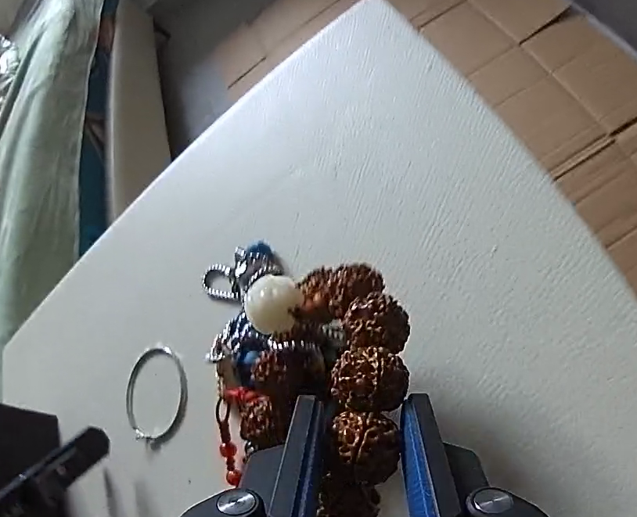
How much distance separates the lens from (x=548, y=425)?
130 mm

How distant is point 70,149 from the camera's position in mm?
686

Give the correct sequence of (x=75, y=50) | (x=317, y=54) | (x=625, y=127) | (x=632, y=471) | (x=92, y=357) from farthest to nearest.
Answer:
(x=75, y=50) > (x=625, y=127) > (x=92, y=357) > (x=317, y=54) > (x=632, y=471)

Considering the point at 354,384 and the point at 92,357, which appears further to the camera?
the point at 92,357

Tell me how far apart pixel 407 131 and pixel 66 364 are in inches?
10.87

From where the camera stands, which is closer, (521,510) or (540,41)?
(521,510)

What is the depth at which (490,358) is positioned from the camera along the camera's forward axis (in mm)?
149

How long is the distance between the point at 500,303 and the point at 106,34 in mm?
1238

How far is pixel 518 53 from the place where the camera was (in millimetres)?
702

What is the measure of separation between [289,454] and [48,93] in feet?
2.752

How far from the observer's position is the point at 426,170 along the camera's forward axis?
0.621 ft

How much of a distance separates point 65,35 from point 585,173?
101.9cm

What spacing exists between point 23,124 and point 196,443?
0.683 meters

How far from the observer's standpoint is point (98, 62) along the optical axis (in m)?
0.951

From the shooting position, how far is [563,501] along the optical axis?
0.388ft

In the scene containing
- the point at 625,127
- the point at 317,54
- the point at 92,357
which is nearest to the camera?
the point at 317,54

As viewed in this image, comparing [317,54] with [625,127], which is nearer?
[317,54]

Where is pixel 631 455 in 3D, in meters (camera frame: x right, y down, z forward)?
(0.091, 0.057, 0.111)

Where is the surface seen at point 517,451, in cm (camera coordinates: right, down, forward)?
(6.2, 6.0, 13.3)

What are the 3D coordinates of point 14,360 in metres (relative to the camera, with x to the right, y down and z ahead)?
(-0.277, 0.087, 0.366)

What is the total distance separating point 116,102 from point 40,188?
1.296 feet

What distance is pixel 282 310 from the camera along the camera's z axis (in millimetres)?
147

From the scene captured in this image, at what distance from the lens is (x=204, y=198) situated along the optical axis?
27.1cm
